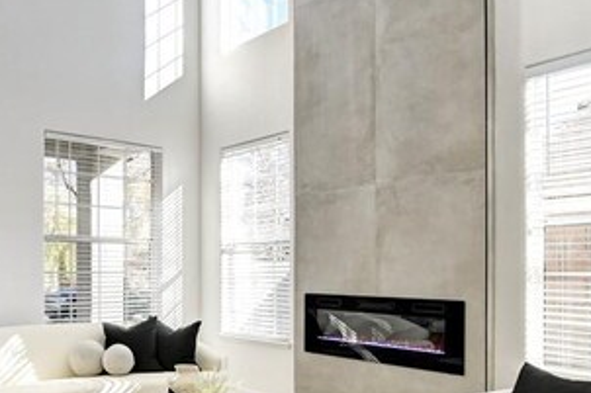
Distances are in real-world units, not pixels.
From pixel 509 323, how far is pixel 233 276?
2.65 m

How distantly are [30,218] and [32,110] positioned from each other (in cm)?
94

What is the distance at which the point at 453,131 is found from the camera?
4.11 m

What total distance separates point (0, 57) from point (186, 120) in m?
2.03

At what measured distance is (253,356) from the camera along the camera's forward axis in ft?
17.6

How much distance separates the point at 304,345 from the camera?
4810mm

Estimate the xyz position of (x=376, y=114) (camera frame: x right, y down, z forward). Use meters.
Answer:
(0.55, -0.58, 4.50)

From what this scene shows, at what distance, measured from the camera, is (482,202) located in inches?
155

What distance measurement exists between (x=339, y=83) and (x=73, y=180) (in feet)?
8.04

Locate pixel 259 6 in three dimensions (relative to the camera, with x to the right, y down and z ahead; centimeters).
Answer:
(-41, -183, 586)

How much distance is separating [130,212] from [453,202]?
9.78ft

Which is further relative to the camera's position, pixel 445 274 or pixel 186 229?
pixel 186 229

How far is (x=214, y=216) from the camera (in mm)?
5886

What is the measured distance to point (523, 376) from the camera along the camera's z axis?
3043 millimetres

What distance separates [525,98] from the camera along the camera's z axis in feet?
13.1

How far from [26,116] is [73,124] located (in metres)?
0.46

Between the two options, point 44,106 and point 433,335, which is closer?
point 433,335

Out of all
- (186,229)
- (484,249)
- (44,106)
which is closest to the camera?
(484,249)

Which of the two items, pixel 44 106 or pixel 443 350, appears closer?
pixel 443 350

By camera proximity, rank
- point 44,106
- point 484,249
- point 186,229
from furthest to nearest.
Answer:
point 186,229
point 44,106
point 484,249

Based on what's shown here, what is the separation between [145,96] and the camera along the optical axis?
18.5 feet

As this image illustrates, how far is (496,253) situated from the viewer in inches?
154

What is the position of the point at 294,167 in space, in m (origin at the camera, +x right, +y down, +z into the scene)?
(-0.04, -0.23, 5.05)
